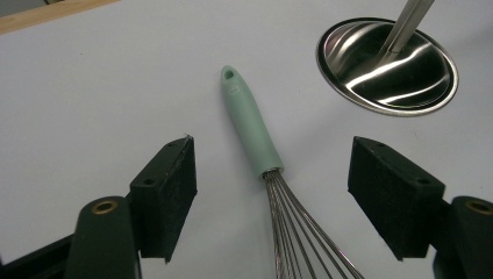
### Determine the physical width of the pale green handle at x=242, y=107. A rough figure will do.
2 cm

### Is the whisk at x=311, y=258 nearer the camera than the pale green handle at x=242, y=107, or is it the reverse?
the whisk

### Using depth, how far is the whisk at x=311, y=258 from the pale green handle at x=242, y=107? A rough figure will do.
13 cm

